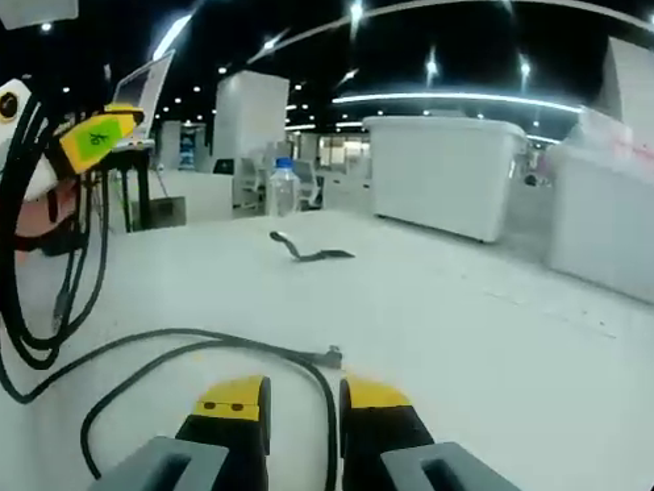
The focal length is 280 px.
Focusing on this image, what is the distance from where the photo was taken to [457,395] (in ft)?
0.51

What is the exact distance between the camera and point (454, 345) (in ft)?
0.71

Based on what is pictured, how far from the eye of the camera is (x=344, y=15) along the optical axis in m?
2.50

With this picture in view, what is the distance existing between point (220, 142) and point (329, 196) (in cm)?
282.2

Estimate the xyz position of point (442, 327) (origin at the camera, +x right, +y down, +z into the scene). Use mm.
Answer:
(112, 78, 243)

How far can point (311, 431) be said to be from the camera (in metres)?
0.13

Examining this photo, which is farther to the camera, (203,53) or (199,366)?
(203,53)

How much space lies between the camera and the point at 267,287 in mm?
299

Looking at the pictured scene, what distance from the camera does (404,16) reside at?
248.3cm

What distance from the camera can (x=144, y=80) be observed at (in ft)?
1.73

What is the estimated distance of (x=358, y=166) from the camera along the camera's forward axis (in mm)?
3099

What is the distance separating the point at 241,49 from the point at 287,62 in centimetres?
94.0

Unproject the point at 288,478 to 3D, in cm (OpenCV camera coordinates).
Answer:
(-1.6, 11.1, 9.7)

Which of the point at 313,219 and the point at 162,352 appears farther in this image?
the point at 313,219

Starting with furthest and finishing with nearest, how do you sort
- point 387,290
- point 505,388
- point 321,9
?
point 321,9, point 387,290, point 505,388

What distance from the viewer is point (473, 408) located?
0.468ft

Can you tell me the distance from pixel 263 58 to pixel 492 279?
500.5 centimetres

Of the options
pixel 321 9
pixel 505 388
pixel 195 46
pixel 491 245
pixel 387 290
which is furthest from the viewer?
pixel 195 46

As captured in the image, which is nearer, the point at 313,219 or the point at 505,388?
the point at 505,388

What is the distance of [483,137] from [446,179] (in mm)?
137

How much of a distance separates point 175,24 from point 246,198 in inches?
113.48

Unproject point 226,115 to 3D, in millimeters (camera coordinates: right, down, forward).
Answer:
(-1789, -2370, 4425)

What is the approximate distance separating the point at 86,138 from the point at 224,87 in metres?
5.42
